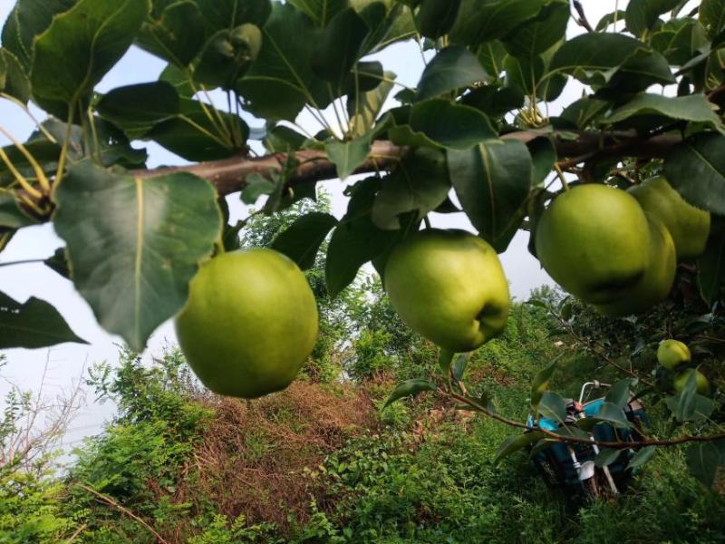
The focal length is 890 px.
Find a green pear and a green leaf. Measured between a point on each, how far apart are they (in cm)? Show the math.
Green pear: at (247, 323), depth ≈ 48.3 cm
Green leaf: at (135, 244), depth ≈ 40.4 cm
Difference in the image plane ≈ 5.7 cm
Depth difference = 48.3 - 40.4 = 7.9 cm
Distance = sqrt(difference in the image plane^2 + depth difference^2) = sqrt(5.7^2 + 7.9^2) = 9.7 cm
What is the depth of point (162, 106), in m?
0.52
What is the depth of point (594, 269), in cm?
55.4
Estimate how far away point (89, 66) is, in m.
0.47
